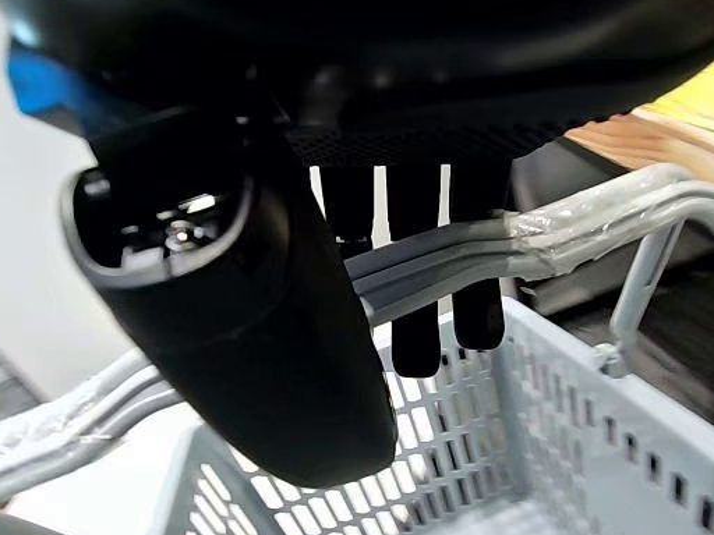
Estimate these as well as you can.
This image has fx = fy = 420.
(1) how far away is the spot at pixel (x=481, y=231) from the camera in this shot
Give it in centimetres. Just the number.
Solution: 10.5
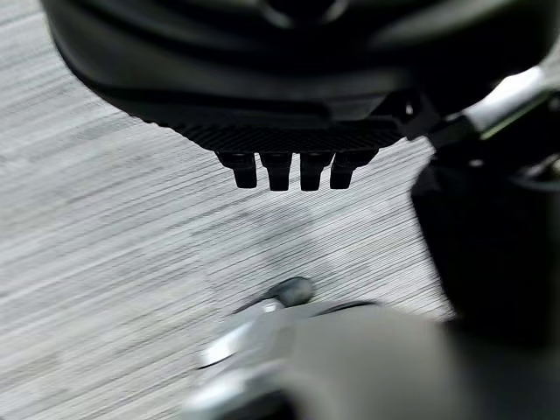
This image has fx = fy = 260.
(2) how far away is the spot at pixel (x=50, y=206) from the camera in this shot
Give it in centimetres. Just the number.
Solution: 57.2
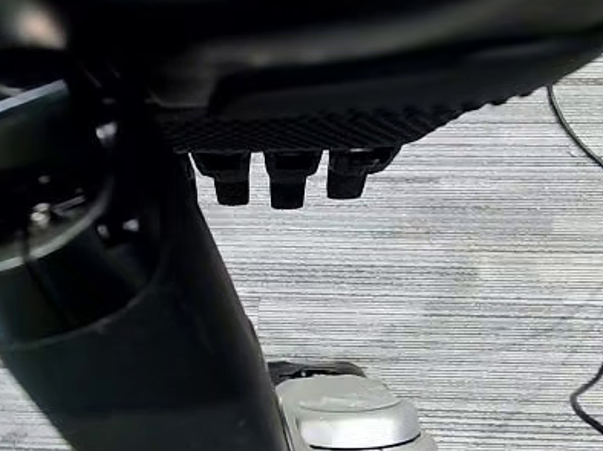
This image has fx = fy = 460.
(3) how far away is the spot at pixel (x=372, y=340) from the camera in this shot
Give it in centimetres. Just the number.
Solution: 63.0
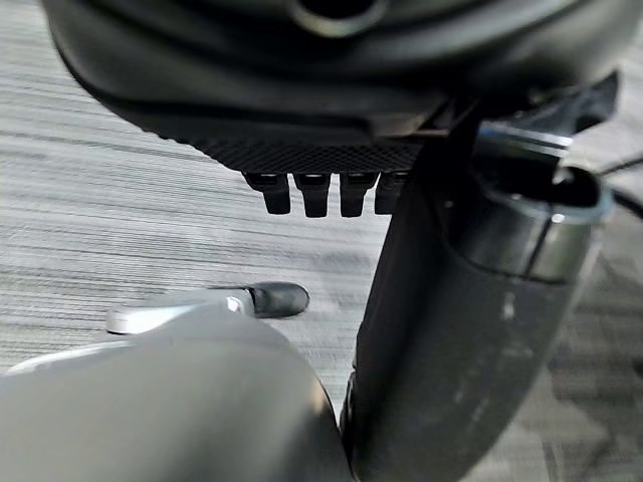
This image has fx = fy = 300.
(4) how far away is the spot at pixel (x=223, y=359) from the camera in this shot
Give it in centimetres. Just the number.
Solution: 14.9
